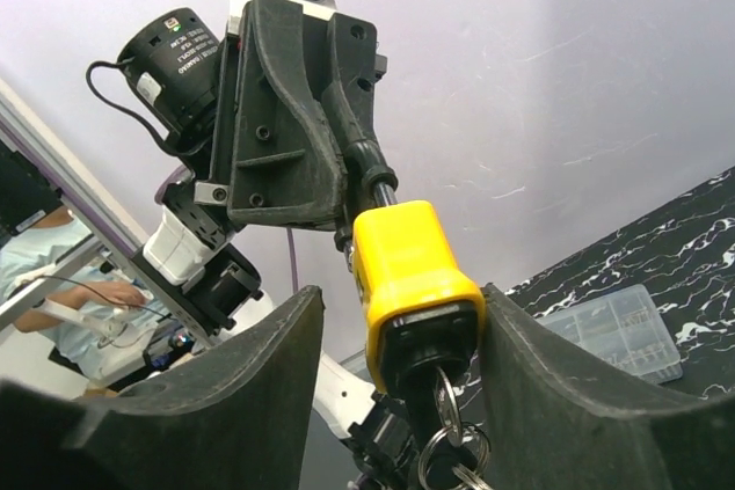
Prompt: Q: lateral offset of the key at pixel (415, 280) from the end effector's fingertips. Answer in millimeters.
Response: Should be 10 mm to the right.

